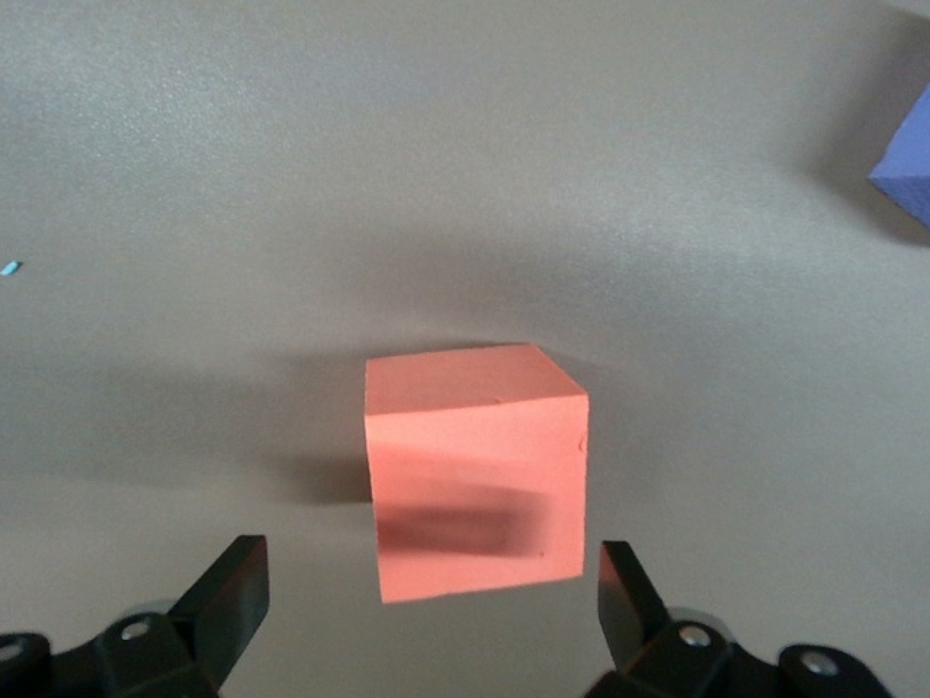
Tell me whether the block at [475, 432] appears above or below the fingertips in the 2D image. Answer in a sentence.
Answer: In the 2D image, the block at [475, 432] is above the fingertips.
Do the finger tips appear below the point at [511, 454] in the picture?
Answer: Yes.
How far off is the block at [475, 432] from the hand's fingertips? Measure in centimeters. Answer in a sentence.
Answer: It measures 4.4 centimetres.
